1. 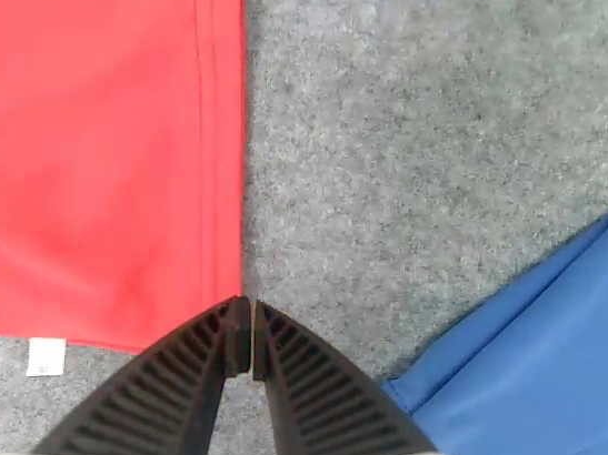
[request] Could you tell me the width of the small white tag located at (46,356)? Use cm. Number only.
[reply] 1.6
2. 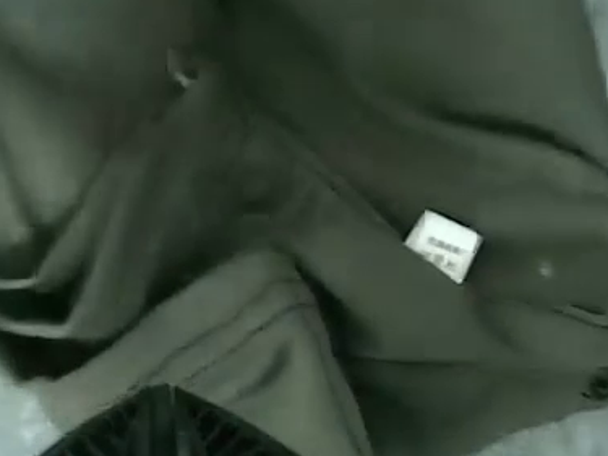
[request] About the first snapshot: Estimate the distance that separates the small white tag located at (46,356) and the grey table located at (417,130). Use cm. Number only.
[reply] 20.0
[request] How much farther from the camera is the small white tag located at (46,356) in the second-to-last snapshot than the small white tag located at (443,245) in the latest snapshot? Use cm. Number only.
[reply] 5.6
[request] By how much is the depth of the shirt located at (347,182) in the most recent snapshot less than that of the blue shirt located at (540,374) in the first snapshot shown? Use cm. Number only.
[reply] 5.9
